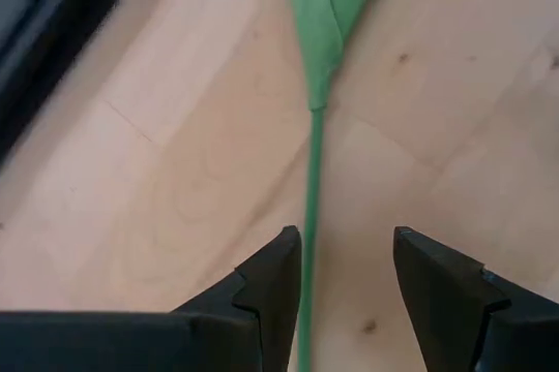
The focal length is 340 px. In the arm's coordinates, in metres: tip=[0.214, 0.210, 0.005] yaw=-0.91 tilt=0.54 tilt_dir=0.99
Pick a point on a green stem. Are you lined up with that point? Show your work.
Green stem: at (314, 176)
Where the gripper would land: (350, 247)
Offset right in the picture ≈ -0.013 m
Offset up in the picture ≈ 0.025 m
Picture right, in the arm's axes = (cos(yaw), sin(yaw)) = (cos(-0.91), sin(-0.91)) = (0.614, -0.790)
Picture up, in the arm's axes = (-sin(yaw), cos(yaw)) = (0.790, 0.614)
Move = offset right * picture right + offset up * picture up = -0.013 * (0.614, -0.790) + 0.025 * (0.790, 0.614) = (0.012, 0.026) m
New position = tip + move = (0.214, 0.210) + (0.012, 0.026) = (0.226, 0.236) m
Length of the move = sqrt(0.012^2 + 0.026^2) = 0.029 m
Lined up (within 0.02 m)? 0.029 >= 0.02, so no
